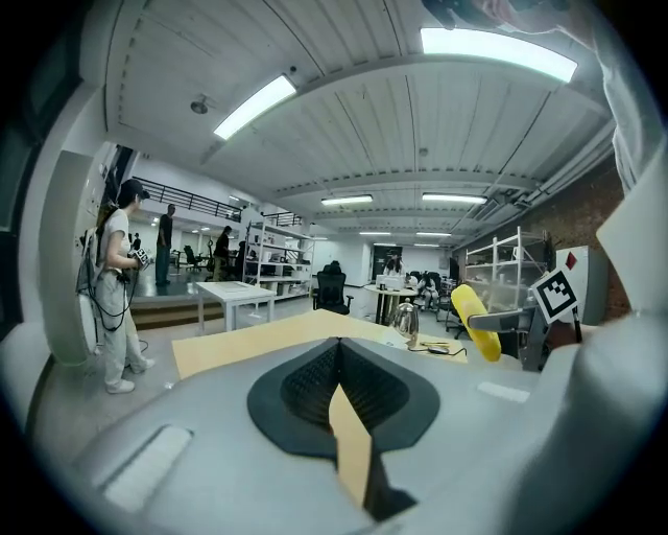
**depth from camera for the surface at [428, 317]
A rough figure will do.**
~3.5 metres.

**depth from camera for the surface at [316, 180]
A rough figure will do.**
~3.0 metres.

**depth from camera for the surface at [377, 250]
A rough figure will do.**
~5.3 metres.

**depth from camera for the surface at [380, 147]
A rough figure will do.**
~1.9 metres.

**depth from camera for the surface at [364, 266]
A rough figure will do.**
~5.2 metres.

**depth from camera for the surface at [446, 203]
A rough figure will do.**
~3.2 metres.

**In this photo, does the surface at [326, 291] lie less than 4 metres from the point the shot was taken from?**
Yes.

